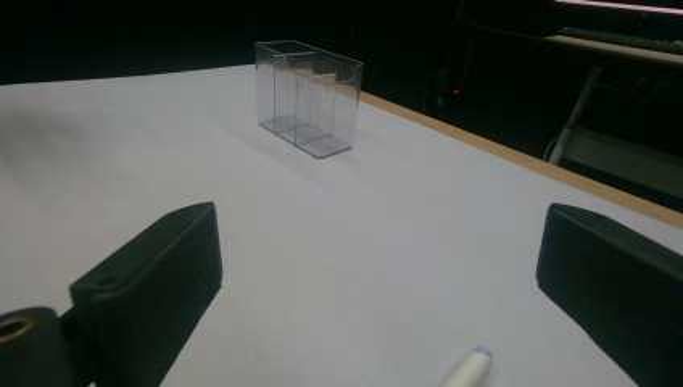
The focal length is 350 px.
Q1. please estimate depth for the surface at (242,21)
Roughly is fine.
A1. about 126 cm

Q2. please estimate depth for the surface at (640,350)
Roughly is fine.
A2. about 7 cm

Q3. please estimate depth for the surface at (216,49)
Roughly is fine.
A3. about 123 cm

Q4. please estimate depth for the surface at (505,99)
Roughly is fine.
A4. about 182 cm

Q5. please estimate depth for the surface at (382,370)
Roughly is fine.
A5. about 19 cm

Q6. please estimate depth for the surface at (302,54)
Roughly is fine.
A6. about 40 cm

